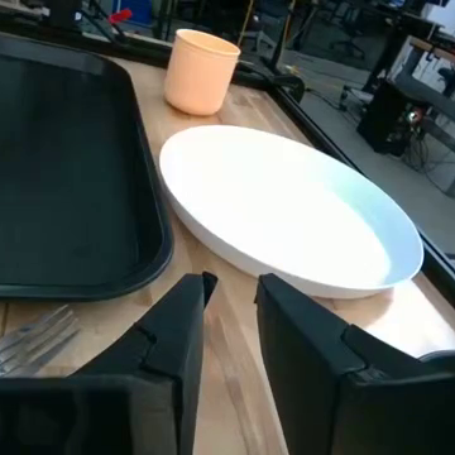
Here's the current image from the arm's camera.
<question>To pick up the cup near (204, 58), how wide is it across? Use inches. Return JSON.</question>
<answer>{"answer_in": 3.2}</answer>
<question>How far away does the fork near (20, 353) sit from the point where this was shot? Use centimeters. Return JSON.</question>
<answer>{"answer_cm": 21.6}</answer>
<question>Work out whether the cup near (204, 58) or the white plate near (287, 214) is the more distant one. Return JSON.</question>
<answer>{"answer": "cup"}</answer>
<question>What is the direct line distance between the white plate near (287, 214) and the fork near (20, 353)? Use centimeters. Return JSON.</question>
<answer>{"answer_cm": 28.7}</answer>
